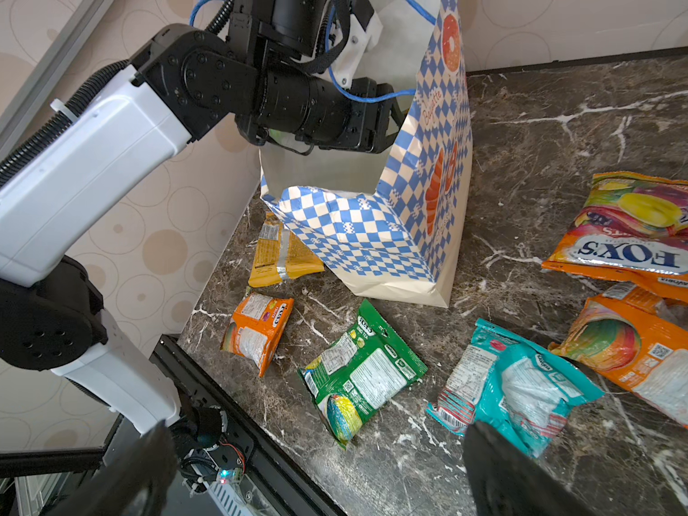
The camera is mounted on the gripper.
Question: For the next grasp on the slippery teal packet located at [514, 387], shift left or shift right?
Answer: right

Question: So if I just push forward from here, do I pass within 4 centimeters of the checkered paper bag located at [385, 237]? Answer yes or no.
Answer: no

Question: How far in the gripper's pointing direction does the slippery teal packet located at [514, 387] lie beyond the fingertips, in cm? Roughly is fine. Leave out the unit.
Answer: 18

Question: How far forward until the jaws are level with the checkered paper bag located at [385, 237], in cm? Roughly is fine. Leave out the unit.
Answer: 21

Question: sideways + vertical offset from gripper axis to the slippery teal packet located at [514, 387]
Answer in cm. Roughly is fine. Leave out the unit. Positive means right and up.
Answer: 21, -17

